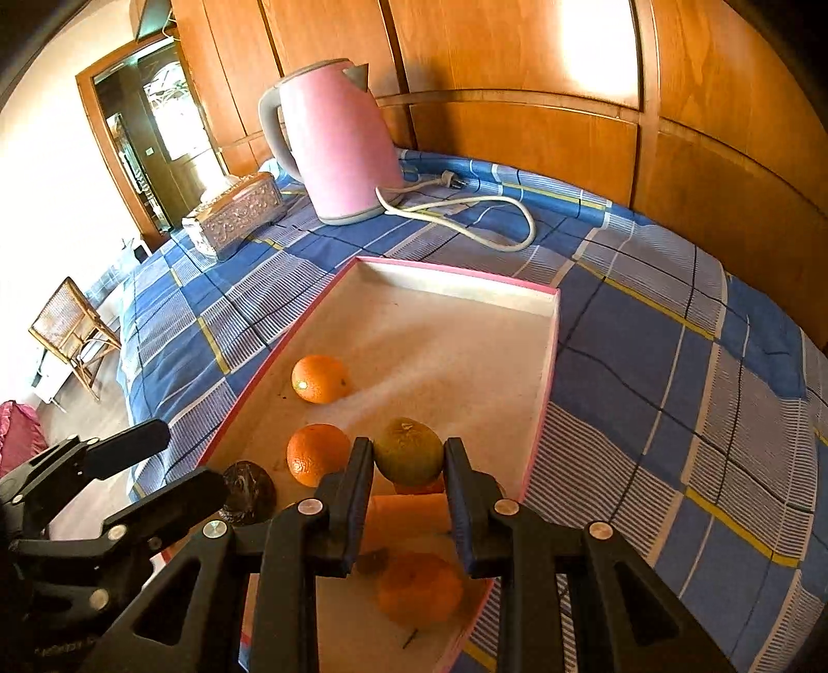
The depth of the pink-rimmed tray at column 453, row 349 is 9.2 in.
The greenish fruit at column 407, row 449 is approximately 1.0 in in width.
From the lens, the greenish fruit at column 407, row 449 is about 4.4 in away.
